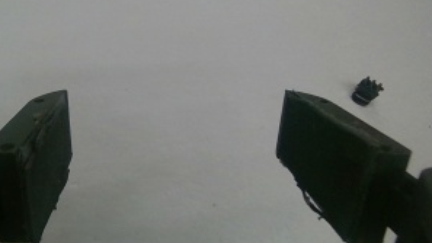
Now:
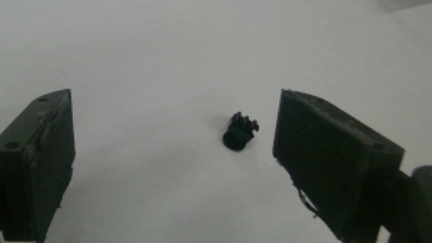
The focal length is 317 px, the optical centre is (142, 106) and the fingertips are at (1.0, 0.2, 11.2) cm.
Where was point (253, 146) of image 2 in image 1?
[376, 105]
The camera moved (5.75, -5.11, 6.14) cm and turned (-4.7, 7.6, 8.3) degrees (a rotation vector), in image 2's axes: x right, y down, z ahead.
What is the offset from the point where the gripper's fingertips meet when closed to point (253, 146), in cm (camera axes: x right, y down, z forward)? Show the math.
Match in image 1: (376, 105)
Lens distortion: small
With the camera's turn undone = (376, 105) rotated by (4.7, -7.6, -8.3) degrees = (314, 52)
Shift in y = 52 - 146 = -94 px
Pixels from centre = 52 - 106 = -54 px
Depth = (focal length * move down - pixels from centre * move ahead) / shift = (317 * (-5.11) - (-54) * 6.14) / (-94) = (-1619.87 - (-331.56)) / (-94) = -1288.31 / (-94) = 13.7 cm
Right of the camera = (x - centre x) * depth / focal length = (253 - 142) * 13.7 / 317 = 4.8 cm
Down from the camera = (y - centre y) * depth / focal length = (146 - 106) * 13.7 / 317 = 1.7 cm
From the fingertips = (right, down, depth) - fingertips = (4.8, 1.7, 13.7) - (1.0, 0.2, 11.2) = (3.8, 1.5, 2.5) cm
If I closed now, would that point be between the fingertips? no
